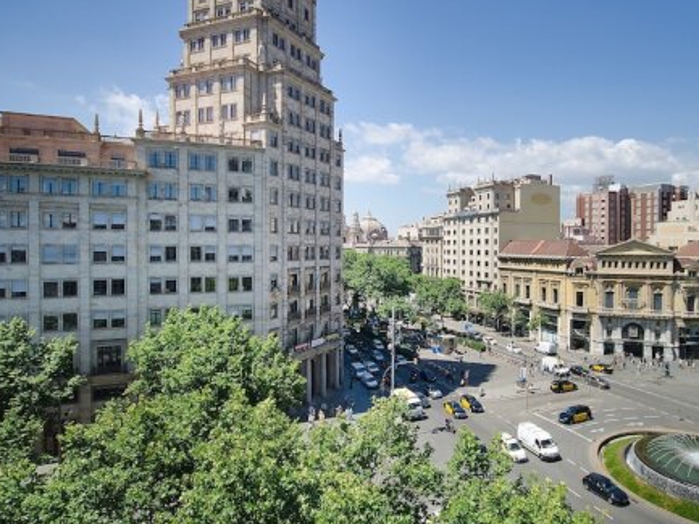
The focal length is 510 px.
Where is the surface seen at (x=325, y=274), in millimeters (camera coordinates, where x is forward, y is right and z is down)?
(70074, -3120, 1677)

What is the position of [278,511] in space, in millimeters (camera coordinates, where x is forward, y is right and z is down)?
(21765, -2842, 10274)

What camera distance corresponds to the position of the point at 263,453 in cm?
2363

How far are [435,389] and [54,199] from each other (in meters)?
48.5

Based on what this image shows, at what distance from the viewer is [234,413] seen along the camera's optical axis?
96.4ft

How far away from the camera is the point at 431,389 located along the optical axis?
220 feet

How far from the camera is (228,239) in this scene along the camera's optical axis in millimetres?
57819

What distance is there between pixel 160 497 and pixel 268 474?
21.2 feet

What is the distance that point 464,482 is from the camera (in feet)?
76.4

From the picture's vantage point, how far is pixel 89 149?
5376 cm

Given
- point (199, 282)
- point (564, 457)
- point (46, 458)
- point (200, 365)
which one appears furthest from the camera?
point (199, 282)

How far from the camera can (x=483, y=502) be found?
20610 millimetres

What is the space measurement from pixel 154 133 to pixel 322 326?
30989mm

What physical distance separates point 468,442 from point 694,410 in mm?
49087

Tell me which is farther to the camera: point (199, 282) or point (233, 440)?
point (199, 282)

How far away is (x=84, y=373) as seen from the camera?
52.5 m

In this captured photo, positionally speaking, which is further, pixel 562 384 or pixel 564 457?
pixel 562 384

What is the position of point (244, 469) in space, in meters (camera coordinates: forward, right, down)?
(22.41, -4.35, 8.77)

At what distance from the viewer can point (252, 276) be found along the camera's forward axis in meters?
58.9

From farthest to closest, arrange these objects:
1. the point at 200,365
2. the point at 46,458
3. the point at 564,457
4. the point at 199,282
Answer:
the point at 199,282, the point at 564,457, the point at 200,365, the point at 46,458

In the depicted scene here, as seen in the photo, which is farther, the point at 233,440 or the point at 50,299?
the point at 50,299

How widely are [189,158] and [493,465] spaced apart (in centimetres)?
4493

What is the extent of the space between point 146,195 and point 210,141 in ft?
29.8
